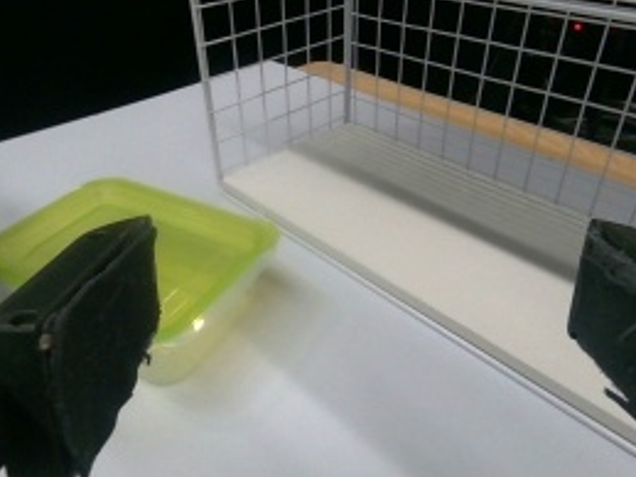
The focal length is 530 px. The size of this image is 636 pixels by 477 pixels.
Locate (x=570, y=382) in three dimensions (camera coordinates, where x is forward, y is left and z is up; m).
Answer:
(0.267, -0.126, -0.071)

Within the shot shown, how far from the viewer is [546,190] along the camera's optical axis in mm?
409

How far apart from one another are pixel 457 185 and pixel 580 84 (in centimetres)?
26.0

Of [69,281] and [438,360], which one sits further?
[438,360]

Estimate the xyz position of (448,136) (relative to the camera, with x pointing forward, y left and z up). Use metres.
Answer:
(0.489, -0.119, 0.094)

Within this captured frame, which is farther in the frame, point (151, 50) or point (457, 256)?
point (151, 50)

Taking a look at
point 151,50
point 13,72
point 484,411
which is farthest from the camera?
point 151,50

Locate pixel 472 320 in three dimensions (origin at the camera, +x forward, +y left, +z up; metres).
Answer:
(0.302, -0.087, -0.046)

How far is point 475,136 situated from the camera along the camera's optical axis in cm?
49.0

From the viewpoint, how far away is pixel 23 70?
80.9 cm

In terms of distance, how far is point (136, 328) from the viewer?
0.288 ft

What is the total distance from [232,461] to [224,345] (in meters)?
0.073

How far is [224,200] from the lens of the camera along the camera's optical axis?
433 millimetres

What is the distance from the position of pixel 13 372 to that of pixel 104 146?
1.607 feet

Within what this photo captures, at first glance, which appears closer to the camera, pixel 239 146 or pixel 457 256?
pixel 457 256

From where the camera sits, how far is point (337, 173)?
0.436 meters

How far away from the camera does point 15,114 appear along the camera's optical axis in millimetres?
829

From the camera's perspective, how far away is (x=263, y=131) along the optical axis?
526mm

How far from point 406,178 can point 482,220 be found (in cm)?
7.5

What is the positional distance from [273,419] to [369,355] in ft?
0.215

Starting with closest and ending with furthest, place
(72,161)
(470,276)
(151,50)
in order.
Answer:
(470,276) < (72,161) < (151,50)

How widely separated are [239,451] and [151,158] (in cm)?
31.5

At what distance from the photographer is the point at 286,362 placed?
0.979 feet
